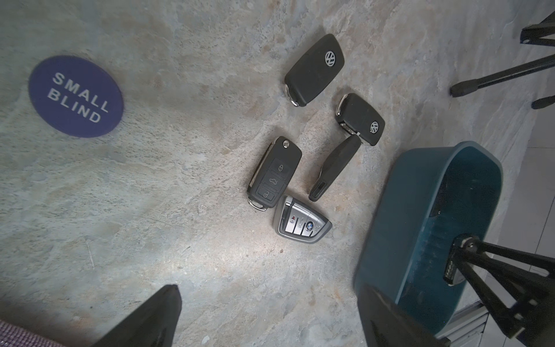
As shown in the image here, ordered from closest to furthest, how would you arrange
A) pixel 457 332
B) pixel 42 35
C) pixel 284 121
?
pixel 42 35
pixel 284 121
pixel 457 332

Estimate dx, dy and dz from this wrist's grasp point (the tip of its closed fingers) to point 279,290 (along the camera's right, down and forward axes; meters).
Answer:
(0.010, 0.070, 0.133)

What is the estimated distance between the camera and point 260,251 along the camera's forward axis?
0.682 feet

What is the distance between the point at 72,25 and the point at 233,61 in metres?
0.101

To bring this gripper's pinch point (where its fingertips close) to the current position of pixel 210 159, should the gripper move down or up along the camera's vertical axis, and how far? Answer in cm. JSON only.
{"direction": "up", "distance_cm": 6.8}

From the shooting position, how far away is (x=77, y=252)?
144mm

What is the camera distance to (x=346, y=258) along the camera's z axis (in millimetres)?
266

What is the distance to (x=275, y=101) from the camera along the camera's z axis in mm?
183

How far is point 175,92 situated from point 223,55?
0.048 metres

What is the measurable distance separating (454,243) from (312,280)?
0.626 feet

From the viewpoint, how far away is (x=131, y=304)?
0.166 meters

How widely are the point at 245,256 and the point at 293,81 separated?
16.5 cm

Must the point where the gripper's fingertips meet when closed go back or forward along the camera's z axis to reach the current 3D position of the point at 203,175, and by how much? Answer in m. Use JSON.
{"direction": "forward", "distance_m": 0.074}

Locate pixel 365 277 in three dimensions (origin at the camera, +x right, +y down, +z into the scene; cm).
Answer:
(12.6, 12.0, 25.7)

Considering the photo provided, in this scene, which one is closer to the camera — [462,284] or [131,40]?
[131,40]

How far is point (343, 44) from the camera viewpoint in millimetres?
200

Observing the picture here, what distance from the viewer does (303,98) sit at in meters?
0.179

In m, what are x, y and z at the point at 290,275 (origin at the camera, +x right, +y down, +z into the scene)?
(0.024, 0.105, 0.231)

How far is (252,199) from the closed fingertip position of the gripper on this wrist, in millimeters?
95

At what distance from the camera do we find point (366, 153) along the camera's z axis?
0.797ft

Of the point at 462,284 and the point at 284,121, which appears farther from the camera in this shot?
the point at 462,284

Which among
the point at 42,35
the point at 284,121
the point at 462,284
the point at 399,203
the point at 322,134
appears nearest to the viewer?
the point at 42,35

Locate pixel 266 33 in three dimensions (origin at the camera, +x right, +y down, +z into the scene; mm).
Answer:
(-4, -120, 168)

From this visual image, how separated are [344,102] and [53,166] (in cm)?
24.5

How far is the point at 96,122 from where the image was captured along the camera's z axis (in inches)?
5.20

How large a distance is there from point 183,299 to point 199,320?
3.0 centimetres

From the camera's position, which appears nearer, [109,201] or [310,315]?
[109,201]
